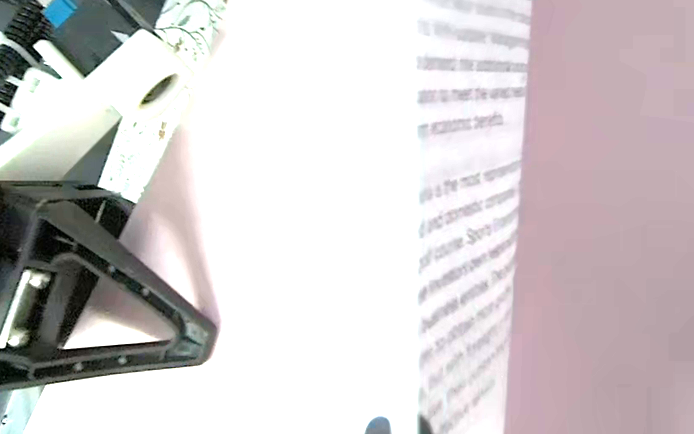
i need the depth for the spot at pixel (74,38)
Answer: about 27.1 centimeters
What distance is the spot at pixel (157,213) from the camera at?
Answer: about 26.8 centimeters
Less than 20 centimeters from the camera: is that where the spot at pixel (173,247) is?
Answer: no
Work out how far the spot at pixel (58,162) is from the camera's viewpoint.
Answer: about 28.0 centimeters
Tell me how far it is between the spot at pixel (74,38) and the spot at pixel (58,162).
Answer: about 5.5 centimeters
